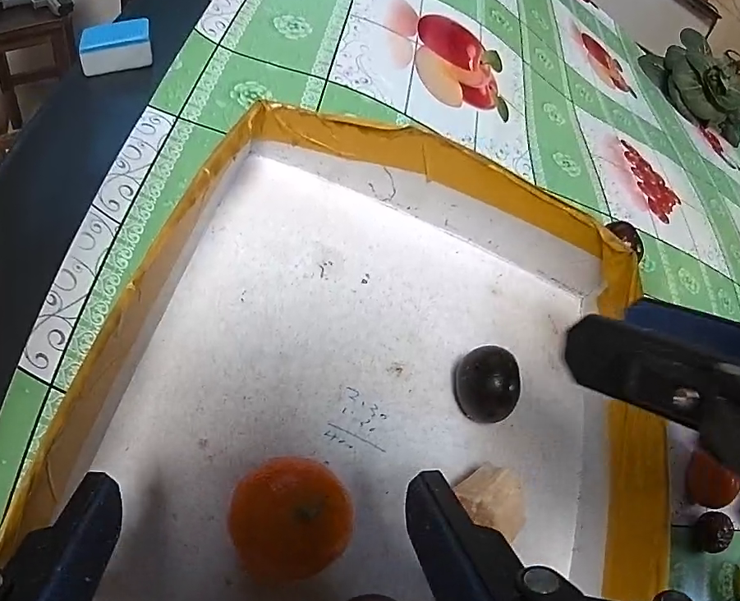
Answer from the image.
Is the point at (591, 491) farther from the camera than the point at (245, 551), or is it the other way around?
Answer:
The point at (591, 491).
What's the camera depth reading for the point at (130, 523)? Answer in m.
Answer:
Around 0.129m.
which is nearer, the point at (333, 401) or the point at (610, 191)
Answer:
The point at (333, 401).
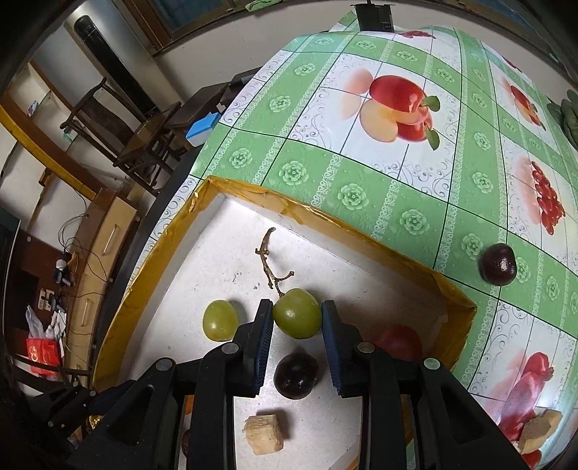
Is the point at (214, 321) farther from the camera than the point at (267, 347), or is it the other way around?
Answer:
The point at (214, 321).
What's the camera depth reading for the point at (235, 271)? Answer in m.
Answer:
Around 0.153m.
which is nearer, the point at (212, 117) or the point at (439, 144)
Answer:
The point at (439, 144).
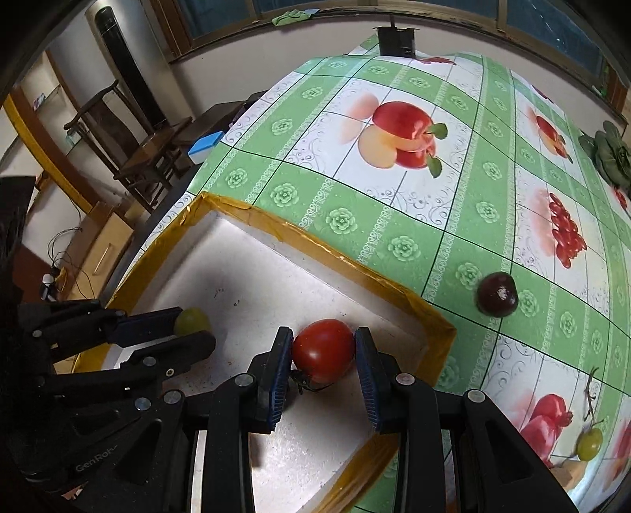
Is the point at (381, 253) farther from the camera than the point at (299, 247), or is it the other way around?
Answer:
The point at (381, 253).
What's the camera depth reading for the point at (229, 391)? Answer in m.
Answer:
Around 0.071m.
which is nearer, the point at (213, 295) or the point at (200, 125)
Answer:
The point at (213, 295).
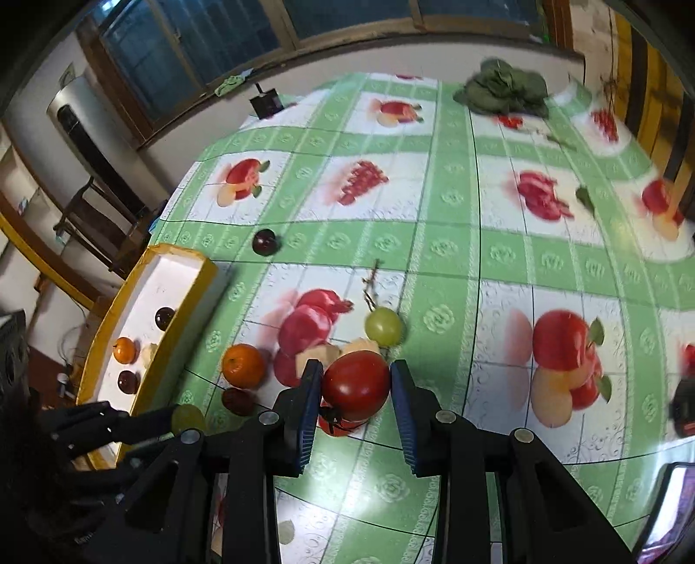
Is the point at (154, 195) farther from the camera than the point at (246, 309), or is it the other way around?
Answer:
The point at (154, 195).
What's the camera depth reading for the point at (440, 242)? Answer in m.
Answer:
Around 0.226m.
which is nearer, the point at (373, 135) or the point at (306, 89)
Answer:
The point at (373, 135).
